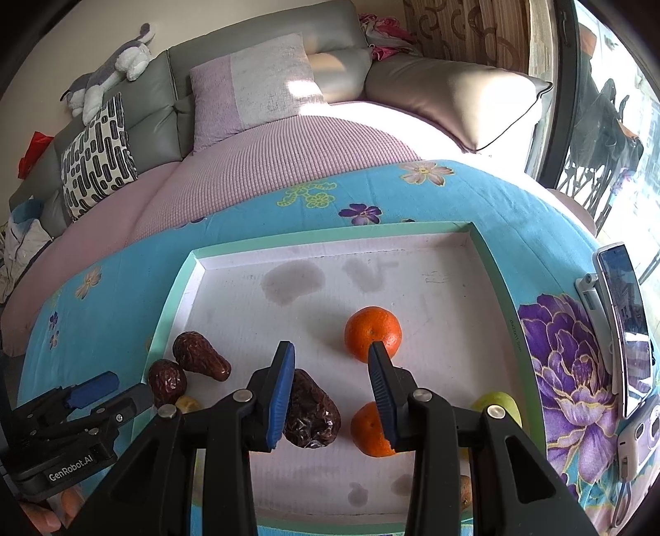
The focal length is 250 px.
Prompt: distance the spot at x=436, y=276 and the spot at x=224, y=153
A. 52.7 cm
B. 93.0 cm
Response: A

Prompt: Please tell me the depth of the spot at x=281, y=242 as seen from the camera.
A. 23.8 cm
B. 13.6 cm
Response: A

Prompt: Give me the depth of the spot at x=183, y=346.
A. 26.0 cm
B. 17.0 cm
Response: B

